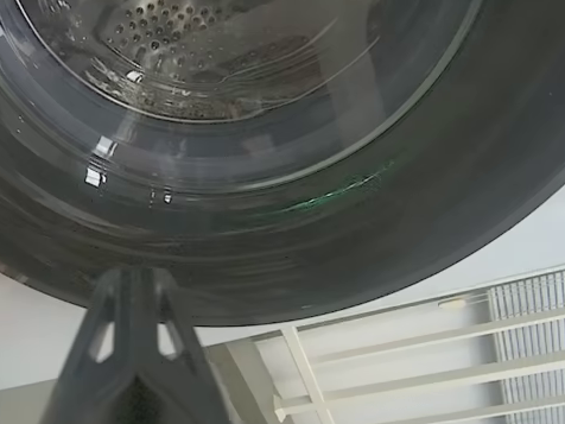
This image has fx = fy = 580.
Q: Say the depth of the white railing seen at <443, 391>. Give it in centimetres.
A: Looks like 177.1 cm.
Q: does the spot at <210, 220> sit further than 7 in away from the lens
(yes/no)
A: Yes
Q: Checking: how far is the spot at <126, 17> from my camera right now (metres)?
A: Approximately 0.371 m.
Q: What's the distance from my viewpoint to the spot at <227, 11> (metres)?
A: Roughly 0.375 m.
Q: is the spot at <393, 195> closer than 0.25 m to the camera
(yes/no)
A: No
